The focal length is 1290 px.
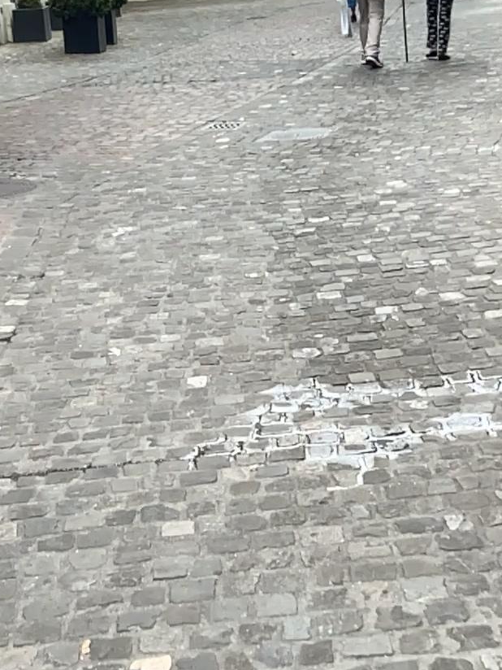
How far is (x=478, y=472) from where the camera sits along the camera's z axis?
10.8 feet

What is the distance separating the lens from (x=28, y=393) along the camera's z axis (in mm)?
4219

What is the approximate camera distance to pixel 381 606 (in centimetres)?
270

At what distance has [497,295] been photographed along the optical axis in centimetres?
482

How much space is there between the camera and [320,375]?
415 cm

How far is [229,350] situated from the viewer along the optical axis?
447cm

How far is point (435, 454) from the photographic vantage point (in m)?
3.43

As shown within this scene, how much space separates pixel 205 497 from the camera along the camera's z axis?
10.9 feet
